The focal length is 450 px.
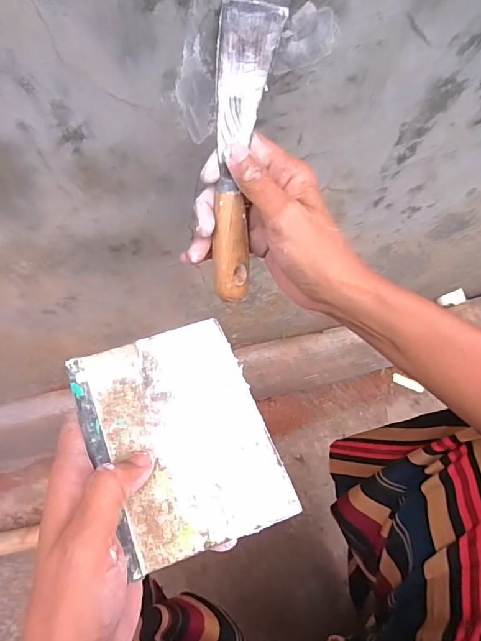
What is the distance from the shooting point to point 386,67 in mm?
325

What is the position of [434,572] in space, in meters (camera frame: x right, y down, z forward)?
(0.164, 0.215, 0.376)

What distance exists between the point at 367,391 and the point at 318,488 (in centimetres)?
17.7

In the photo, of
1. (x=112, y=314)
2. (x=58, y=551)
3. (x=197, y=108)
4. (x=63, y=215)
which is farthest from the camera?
(x=112, y=314)

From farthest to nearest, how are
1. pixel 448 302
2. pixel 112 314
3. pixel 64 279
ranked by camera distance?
pixel 448 302 > pixel 112 314 > pixel 64 279

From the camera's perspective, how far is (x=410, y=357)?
12.49 inches

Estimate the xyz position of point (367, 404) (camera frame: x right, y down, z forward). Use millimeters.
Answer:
(203, 139, 736)

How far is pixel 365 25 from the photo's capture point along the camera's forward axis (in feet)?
0.960

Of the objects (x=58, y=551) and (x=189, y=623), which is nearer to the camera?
(x=58, y=551)

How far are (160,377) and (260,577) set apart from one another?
1.631ft

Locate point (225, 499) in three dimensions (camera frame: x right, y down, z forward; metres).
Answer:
(-0.007, 0.087, 0.212)

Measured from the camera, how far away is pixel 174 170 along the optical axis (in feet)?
1.113

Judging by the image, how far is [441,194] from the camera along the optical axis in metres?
0.489

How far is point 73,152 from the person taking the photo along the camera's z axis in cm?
29.8

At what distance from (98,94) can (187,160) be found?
7.9 cm

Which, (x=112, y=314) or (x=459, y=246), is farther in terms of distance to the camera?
(x=459, y=246)

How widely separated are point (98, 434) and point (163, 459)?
36 mm

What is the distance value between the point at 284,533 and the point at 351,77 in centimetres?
55.7

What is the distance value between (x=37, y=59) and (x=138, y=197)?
120 mm

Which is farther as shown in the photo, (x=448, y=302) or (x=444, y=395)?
(x=448, y=302)

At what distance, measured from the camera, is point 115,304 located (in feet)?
1.559

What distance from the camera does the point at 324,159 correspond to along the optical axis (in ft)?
1.260

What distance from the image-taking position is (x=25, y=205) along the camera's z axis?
1.059 feet
